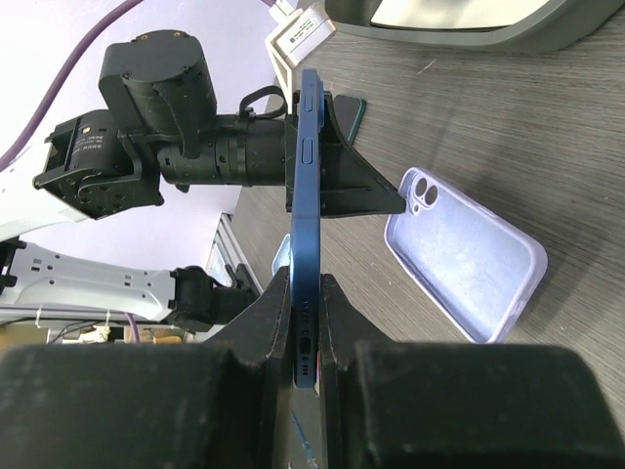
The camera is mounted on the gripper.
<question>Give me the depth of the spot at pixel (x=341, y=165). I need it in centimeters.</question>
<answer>31.3 cm</answer>
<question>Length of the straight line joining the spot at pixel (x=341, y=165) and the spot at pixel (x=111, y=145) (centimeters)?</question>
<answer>18.2 cm</answer>
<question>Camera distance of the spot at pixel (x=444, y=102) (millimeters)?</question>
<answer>345 mm</answer>
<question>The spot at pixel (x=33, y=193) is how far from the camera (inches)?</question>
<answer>11.9 in</answer>
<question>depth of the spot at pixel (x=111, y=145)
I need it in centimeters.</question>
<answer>29.7 cm</answer>
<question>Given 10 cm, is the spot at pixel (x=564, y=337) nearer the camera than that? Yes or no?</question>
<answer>no</answer>
